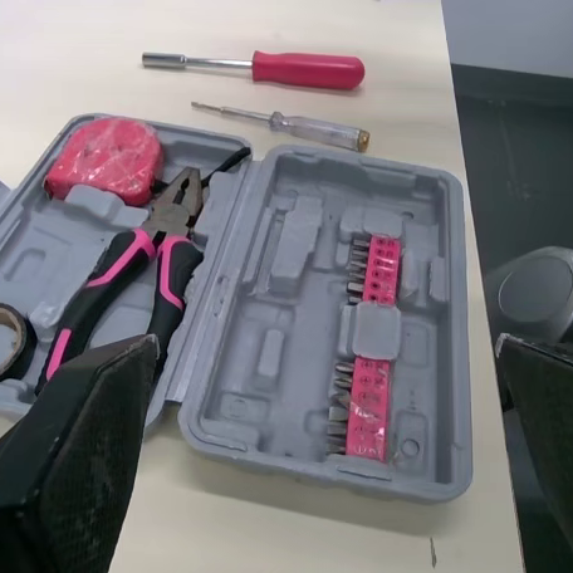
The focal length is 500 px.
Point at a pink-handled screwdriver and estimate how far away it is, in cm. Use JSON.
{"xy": [292, 68], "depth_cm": 37.5}
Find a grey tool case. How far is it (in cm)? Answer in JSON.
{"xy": [269, 323], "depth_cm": 23.9}
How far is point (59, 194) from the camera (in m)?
0.282
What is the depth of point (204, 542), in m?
0.193
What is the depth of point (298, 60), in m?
0.375
